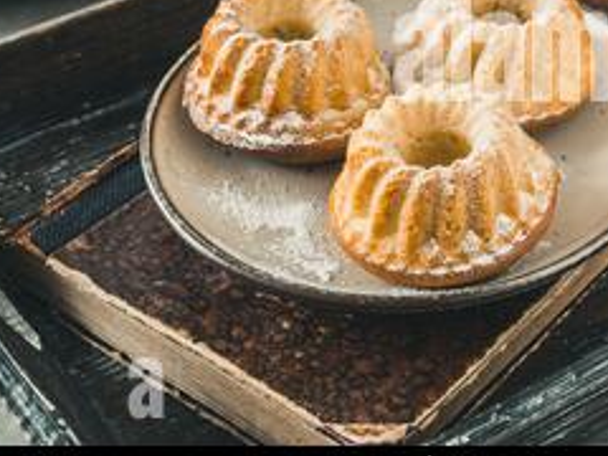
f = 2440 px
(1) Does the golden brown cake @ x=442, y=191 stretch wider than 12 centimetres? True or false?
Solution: false
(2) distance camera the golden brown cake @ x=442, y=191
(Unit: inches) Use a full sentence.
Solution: The range from the camera to the golden brown cake @ x=442, y=191 is 29.3 inches.
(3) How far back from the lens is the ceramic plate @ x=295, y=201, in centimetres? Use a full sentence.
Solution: The distance from the camera to the ceramic plate @ x=295, y=201 is 77.5 centimetres.
